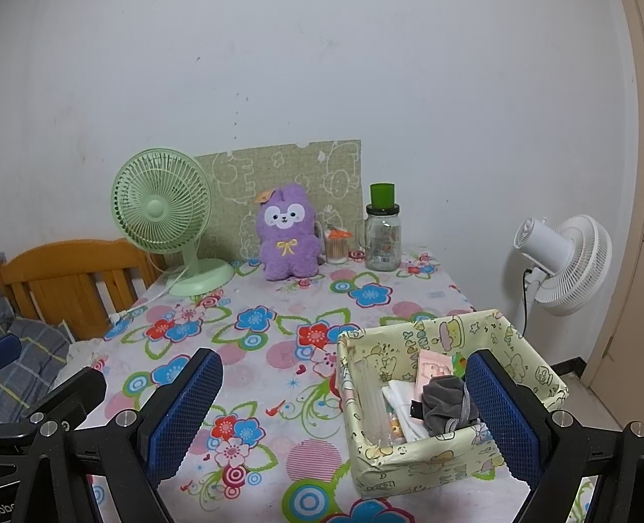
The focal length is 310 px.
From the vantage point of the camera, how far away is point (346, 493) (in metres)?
0.24

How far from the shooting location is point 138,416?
0.07 metres

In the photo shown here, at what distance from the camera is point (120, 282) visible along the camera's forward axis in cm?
79.2

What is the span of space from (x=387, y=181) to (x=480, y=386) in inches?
27.53

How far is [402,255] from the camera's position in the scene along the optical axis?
2.437ft

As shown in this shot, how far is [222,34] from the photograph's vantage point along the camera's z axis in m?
0.59

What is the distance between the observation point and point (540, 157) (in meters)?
0.70

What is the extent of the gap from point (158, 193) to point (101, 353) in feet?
1.03

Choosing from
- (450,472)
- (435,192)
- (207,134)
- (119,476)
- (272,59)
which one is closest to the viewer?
(119,476)

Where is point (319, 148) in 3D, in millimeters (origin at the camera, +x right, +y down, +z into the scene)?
(-7, -269, 710)

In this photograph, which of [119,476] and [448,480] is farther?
[448,480]

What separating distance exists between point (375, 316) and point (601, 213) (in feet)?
3.11

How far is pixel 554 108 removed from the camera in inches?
25.16

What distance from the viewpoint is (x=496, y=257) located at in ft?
2.69

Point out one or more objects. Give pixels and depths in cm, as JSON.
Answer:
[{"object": "pale yellow fabric box", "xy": [447, 460], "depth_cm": 18.9}, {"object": "pink packet", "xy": [432, 367], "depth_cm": 30.0}, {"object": "white floor fan", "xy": [566, 263], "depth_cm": 60.9}, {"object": "grey scrunched cloth", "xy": [445, 397], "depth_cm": 24.0}]

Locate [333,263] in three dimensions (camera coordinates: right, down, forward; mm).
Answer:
(26, 4, 735)

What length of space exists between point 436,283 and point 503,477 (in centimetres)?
42.9

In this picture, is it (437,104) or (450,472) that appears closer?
(450,472)
